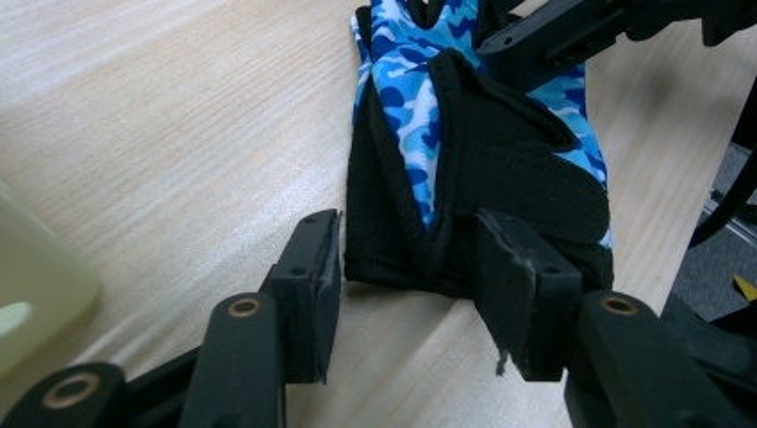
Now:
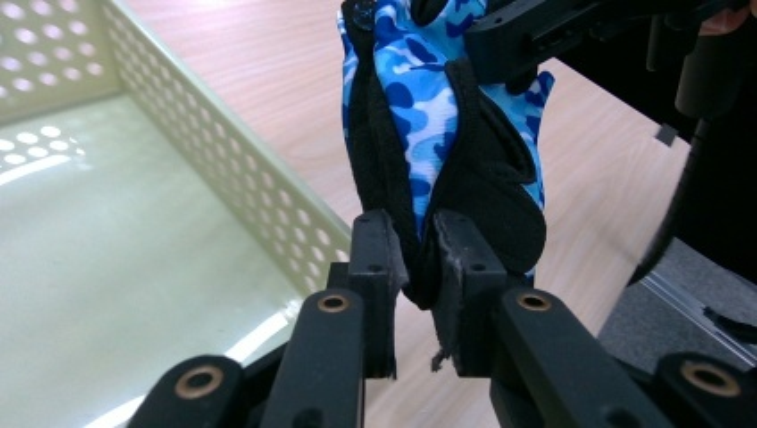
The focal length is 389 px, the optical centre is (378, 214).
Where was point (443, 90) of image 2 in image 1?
moved
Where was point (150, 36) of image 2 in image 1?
out of view
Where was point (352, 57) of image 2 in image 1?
moved
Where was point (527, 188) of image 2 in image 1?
moved
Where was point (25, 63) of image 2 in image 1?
out of view
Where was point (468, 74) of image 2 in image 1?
moved
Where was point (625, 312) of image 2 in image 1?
hidden
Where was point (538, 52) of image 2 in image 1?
moved
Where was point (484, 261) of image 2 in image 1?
on the gripper
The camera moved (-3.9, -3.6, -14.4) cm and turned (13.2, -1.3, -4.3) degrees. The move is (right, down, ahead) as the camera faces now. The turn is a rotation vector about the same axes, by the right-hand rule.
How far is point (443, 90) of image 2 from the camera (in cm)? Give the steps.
Same point in image 1: it moved, so can't triangulate
Estimated depth ≈ 10.0 cm
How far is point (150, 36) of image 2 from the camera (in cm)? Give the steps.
Same point in image 1: out of view, so can't triangulate
Estimated depth ≈ 23.6 cm
